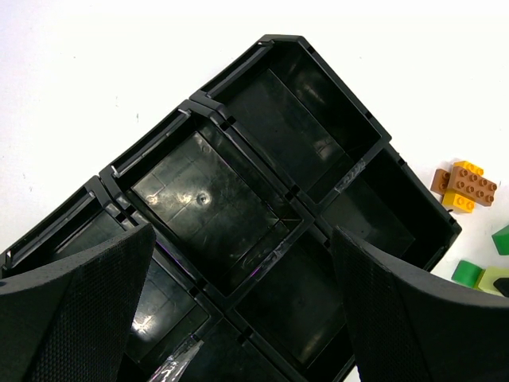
1. The tray @ <300, 208> within 10 centimetres of the fingers' ends?
no
2. The orange-brown lego @ <469, 185> within 60 centimetres of the fingers' ends?
yes
